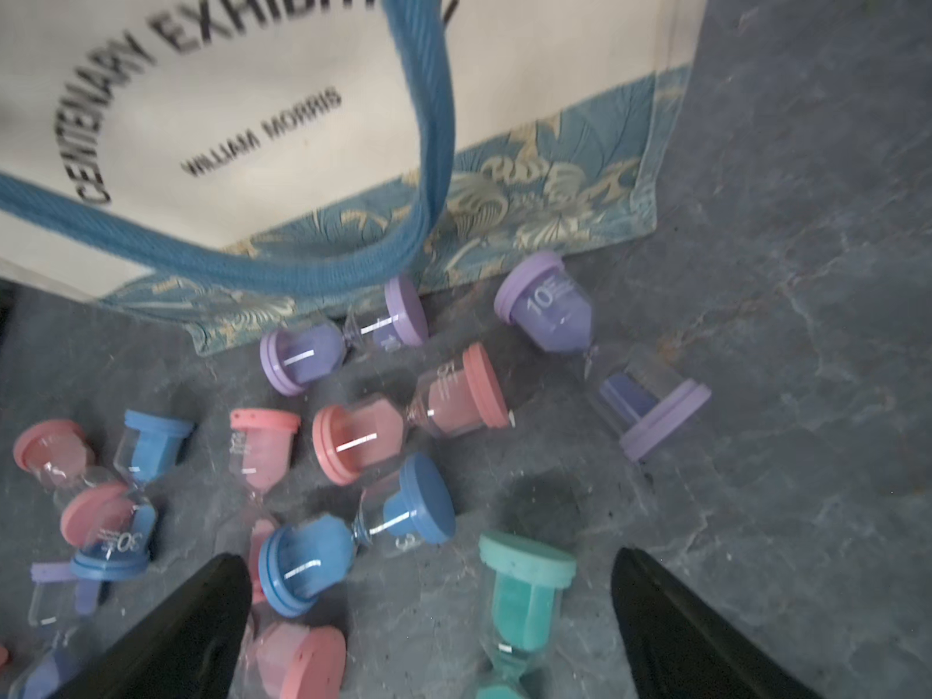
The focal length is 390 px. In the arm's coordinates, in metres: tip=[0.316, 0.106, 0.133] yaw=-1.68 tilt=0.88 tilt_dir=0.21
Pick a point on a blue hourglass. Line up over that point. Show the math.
Blue hourglass: pixel (355, 539)
Spot straight below the gripper: (503, 542)
Error right in the picture ≈ -0.083 m
Error up in the picture ≈ -0.002 m
Picture right, in the arm's axes = (cos(yaw), sin(yaw)) = (cos(-1.68), sin(-1.68)) = (-0.109, -0.994)
Picture up, in the arm's axes = (-sin(yaw), cos(yaw)) = (0.994, -0.109)
Move = error right · picture right + error up · picture up = -0.083 · (-0.109, -0.994) + (-0.002) · (0.994, -0.109) = (0.007, 0.083) m
Target = tip + move = (0.316, 0.106) + (0.007, 0.083) = (0.323, 0.189) m
Distance to move = √(0.007² + 0.083²) = 0.083 m
Already lined up (within 0.02 m)? 0.083 ≥ 0.02, so no
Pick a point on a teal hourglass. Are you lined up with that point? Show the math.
Teal hourglass: pixel (525, 596)
Spot straight below the gripper: (503, 542)
Error right in the picture ≈ 0.007 m
Error up in the picture ≈ -0.019 m
Picture right, in the arm's axes = (cos(yaw), sin(yaw)) = (cos(-1.68), sin(-1.68)) = (-0.109, -0.994)
Picture up, in the arm's axes = (-sin(yaw), cos(yaw)) = (0.994, -0.109)
Move = error right · picture right + error up · picture up = 0.007 · (-0.109, -0.994) + (-0.019) · (0.994, -0.109) = (-0.020, -0.005) m
Target = tip + move = (0.316, 0.106) + (-0.020, -0.005) = (0.296, 0.101) m
Distance to move = √((-0.020)² + (-0.005)²) = 0.021 m
Lined up (within 0.02 m)? 0.021 ≥ 0.02, so no
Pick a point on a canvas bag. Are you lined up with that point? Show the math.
Canvas bag: pixel (34, 73)
Spot straight below the gripper: (503, 542)
Error right in the picture ≈ -0.115 m
Error up in the picture ≈ 0.135 m
Picture right, in the arm's axes = (cos(yaw), sin(yaw)) = (cos(-1.68), sin(-1.68)) = (-0.109, -0.994)
Picture up, in the arm's axes = (-sin(yaw), cos(yaw)) = (0.994, -0.109)
Move = error right · picture right + error up · picture up = -0.115 · (-0.109, -0.994) + 0.135 · (0.994, -0.109) = (0.147, 0.100) m
Target = tip + move = (0.316, 0.106) + (0.147, 0.100) = (0.463, 0.206) m
Distance to move = √(0.147² + 0.100²) = 0.178 m
Lined up (within 0.02 m)? 0.178 ≥ 0.02, so no
